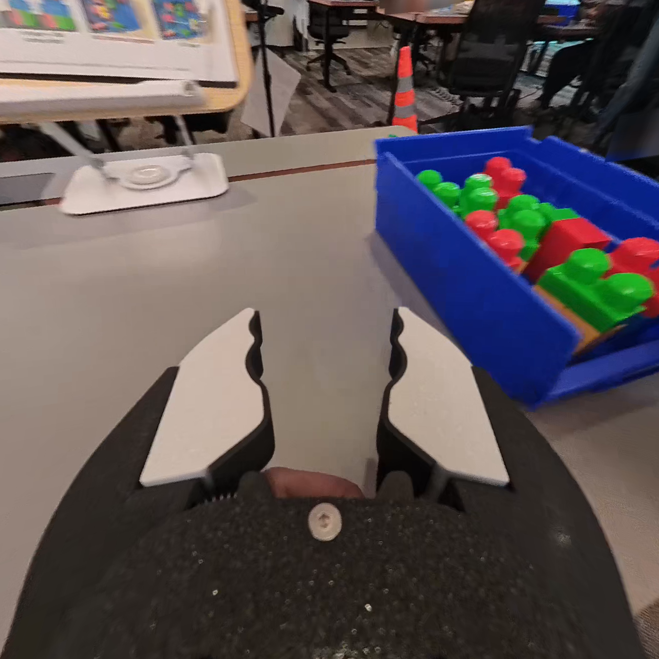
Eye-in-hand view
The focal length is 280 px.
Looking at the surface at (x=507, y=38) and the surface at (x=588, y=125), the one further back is the surface at (x=588, y=125).
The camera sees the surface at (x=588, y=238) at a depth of 10.2 inches.
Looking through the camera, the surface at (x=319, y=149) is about 21.3 inches away.
